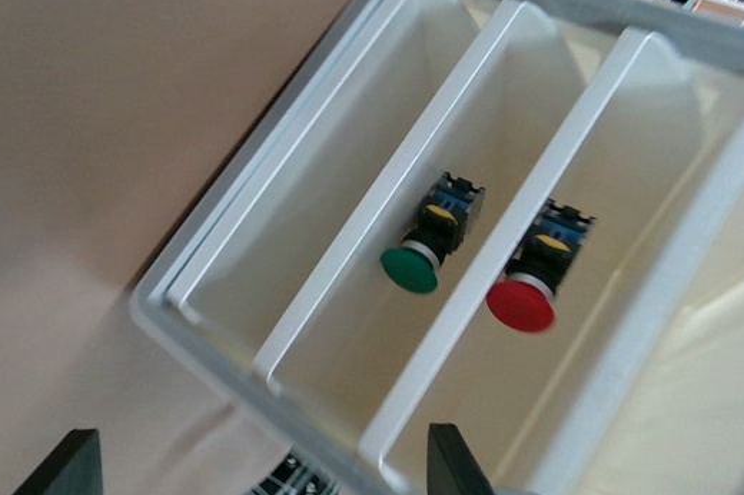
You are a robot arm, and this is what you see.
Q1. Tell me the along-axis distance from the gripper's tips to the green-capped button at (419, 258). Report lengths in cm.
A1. 17.4

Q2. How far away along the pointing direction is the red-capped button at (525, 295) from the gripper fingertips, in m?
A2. 0.131

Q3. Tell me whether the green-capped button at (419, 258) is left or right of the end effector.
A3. right

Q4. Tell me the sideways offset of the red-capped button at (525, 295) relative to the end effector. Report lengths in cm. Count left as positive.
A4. -12.9

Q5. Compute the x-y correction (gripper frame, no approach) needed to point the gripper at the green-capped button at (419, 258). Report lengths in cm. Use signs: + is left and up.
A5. [-8.1, 3.0]

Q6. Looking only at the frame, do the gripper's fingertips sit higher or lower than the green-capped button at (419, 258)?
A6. lower

